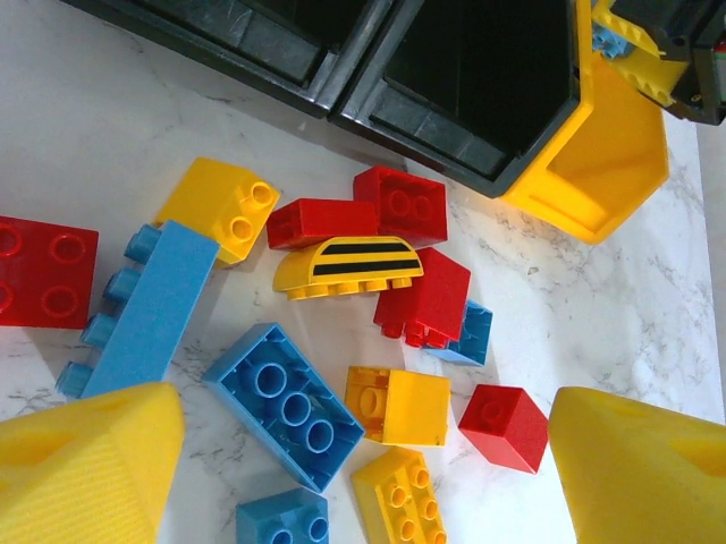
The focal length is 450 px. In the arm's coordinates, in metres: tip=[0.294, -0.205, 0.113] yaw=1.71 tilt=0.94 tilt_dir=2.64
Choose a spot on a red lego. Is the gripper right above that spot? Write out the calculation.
Red lego: at (47, 260)
Spot straight below the gripper: (219, 384)
Gap right in the image ≈ -0.056 m
Gap up in the image ≈ 0.037 m
Image right, in the arm's axes = (cos(yaw), sin(yaw)) = (cos(1.71), sin(1.71)) = (-0.139, 0.990)
Image up, in the arm's axes = (-sin(yaw), cos(yaw)) = (-0.990, -0.139)
Move = gap right × image right + gap up × image up = -0.056 × (-0.139, 0.990) + 0.037 × (-0.990, -0.139) = (-0.029, -0.061) m
Target = tip + move = (0.294, -0.205) + (-0.029, -0.061) = (0.265, -0.266) m
Length of the move = √((-0.029)² + (-0.061)²) = 0.068 m
Lined up (within 0.02 m)? 0.068 ≥ 0.02, so no
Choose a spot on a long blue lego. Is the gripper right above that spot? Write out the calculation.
Long blue lego: at (266, 382)
Spot straight below the gripper: (219, 384)
Gap right in the image ≈ 0.019 m
Gap up in the image ≈ -0.001 m
Image right, in the arm's axes = (cos(yaw), sin(yaw)) = (cos(1.71), sin(1.71)) = (-0.139, 0.990)
Image up, in the arm's axes = (-sin(yaw), cos(yaw)) = (-0.990, -0.139)
Move = gap right × image right + gap up × image up = 0.019 × (-0.139, 0.990) + (-0.001) × (-0.990, -0.139) = (-0.002, 0.019) m
Target = tip + move = (0.294, -0.205) + (-0.002, 0.019) = (0.292, -0.186) m
Length of the move = √((-0.002)² + 0.019²) = 0.019 m
Lined up (within 0.02 m)? 0.019 < 0.02, so yes
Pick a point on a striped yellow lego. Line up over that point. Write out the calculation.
Striped yellow lego: at (344, 265)
Spot straight below the gripper: (219, 384)
Gap right in the image ≈ 0.044 m
Gap up in the image ≈ 0.047 m
Image right, in the arm's axes = (cos(yaw), sin(yaw)) = (cos(1.71), sin(1.71)) = (-0.139, 0.990)
Image up, in the arm's axes = (-sin(yaw), cos(yaw)) = (-0.990, -0.139)
Move = gap right × image right + gap up × image up = 0.044 × (-0.139, 0.990) + 0.047 × (-0.990, -0.139) = (-0.053, 0.037) m
Target = tip + move = (0.294, -0.205) + (-0.053, 0.037) = (0.241, -0.168) m
Length of the move = √((-0.053)² + 0.037²) = 0.065 m
Lined up before moving (within 0.02 m)? 0.065 ≥ 0.02, so no
